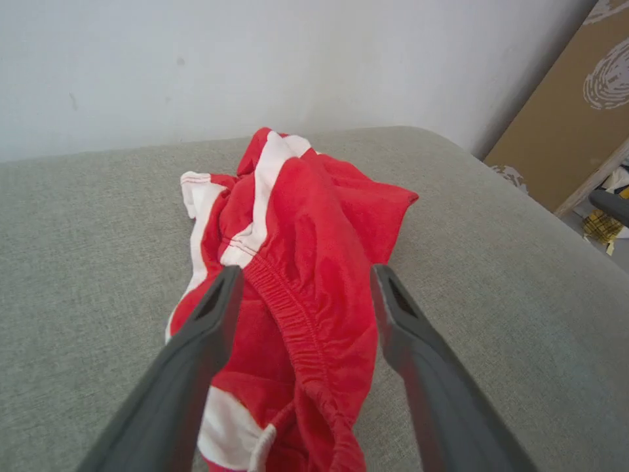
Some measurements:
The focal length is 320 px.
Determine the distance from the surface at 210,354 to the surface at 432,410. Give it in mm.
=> Somewhere around 51mm.
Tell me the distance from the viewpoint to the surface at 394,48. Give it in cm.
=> Somewhere near 54cm.
